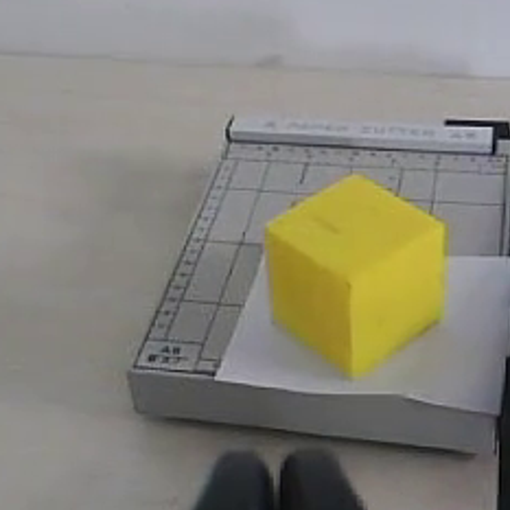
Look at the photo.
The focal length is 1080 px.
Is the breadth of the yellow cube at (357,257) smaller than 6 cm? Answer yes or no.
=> no
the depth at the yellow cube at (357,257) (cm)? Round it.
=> 48 cm
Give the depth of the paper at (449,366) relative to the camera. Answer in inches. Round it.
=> 20 in
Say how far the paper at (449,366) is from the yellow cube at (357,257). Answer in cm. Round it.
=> 7 cm
